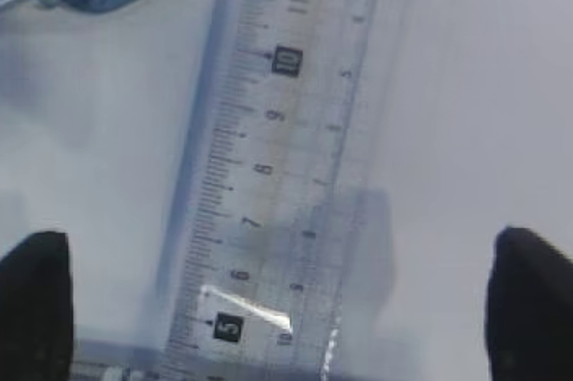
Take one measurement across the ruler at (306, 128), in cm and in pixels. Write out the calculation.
Actual size ≈ 3.4 cm
Edge pixels: (196, 103), (370, 143)
Size in pixels = sqrt((370 - 196)^2 + (143 - 103)^2) = 179 px
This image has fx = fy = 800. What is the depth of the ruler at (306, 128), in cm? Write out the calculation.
Distance from the camera = focal length * actual size / size in pixels = 800 * 3.4 / 179 = 15.2 cm
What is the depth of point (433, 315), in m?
0.155
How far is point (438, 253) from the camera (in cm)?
15.4
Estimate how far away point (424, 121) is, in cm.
15.2
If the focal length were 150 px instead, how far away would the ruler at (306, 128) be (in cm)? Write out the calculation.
Distance from the camera = focal length * actual size / size in pixels = 150 * 3.4 / 179 = 2.8 cm
